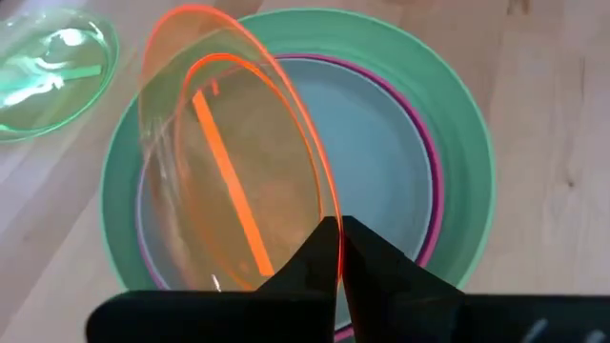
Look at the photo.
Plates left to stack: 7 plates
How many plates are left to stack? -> There are 7 plates left to stack.
From the camera, how far is the magenta plate located at (x=435, y=163)? Tell me briefly. -> Estimated at 19.4 cm.
Camera-to-point at (x=328, y=24) range? Answer in a sentence. -> The depth is 24.6 cm.
Does the point at (x=69, y=276) sit beyond the 44 cm mark from the camera? Answer yes or no. -> No.
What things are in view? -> In view are a stack of green, magenta and pale blue-grey plates, a clear disc with an orange rim and stripe, a clear green disc, and a black gripper.
Of the point at (x=72, y=13) and the point at (x=48, y=248), which one is farther from the camera? Tell me briefly. -> The point at (x=72, y=13).
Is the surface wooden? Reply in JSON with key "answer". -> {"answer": "yes"}
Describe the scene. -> A black gripper is at a see-through, orange-rimmed disc, which is tilted above a stack of plates. The stack has a green plate, a magenta one and a pale blue-grey one, and sits on a light wooden surface. A clear green disc lies at the upper left.
